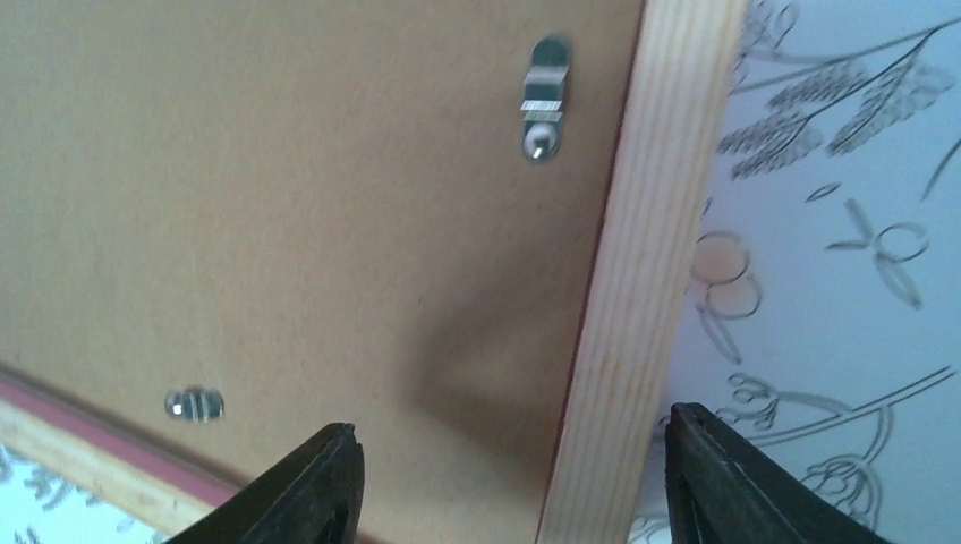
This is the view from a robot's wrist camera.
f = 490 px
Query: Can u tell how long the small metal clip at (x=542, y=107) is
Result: 2.5 cm
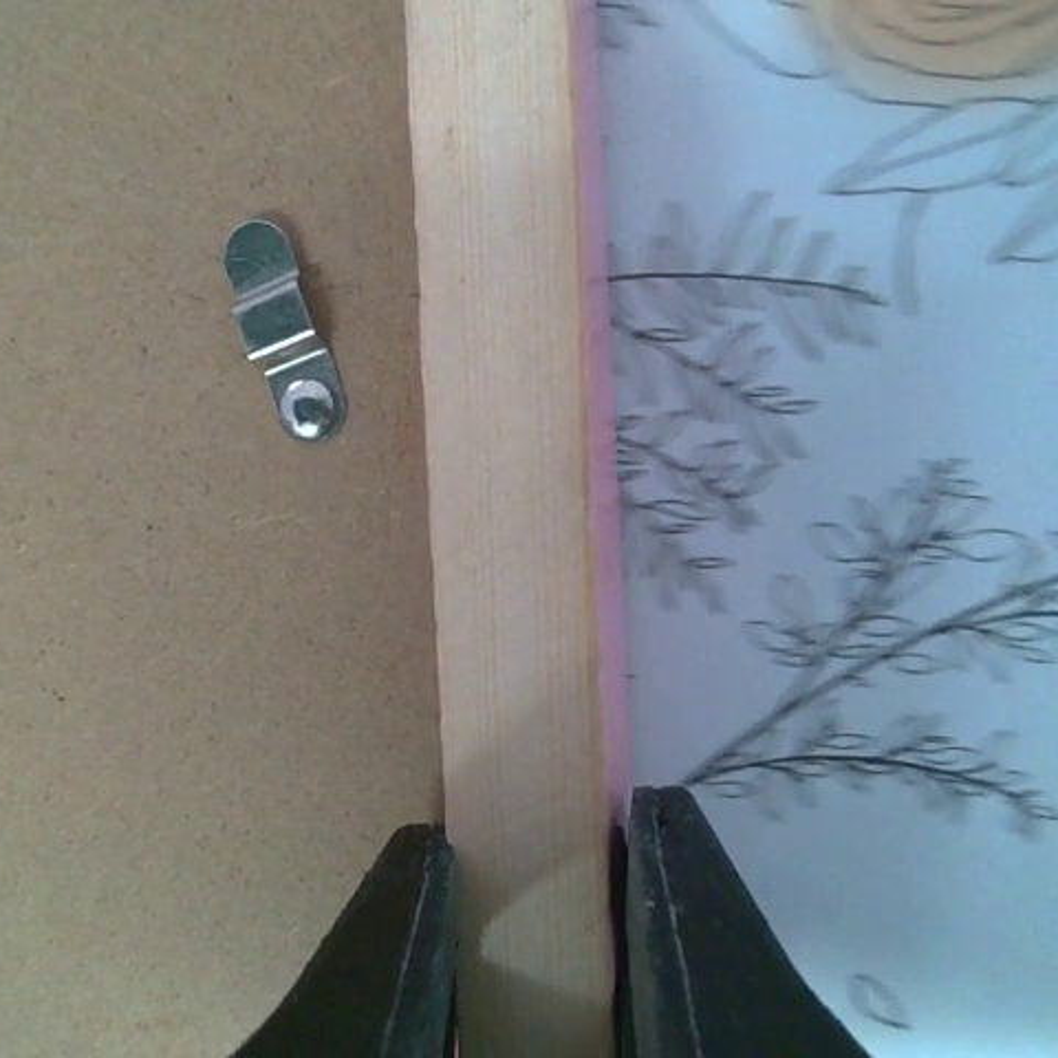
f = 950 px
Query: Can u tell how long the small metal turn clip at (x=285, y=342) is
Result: 2.5 cm
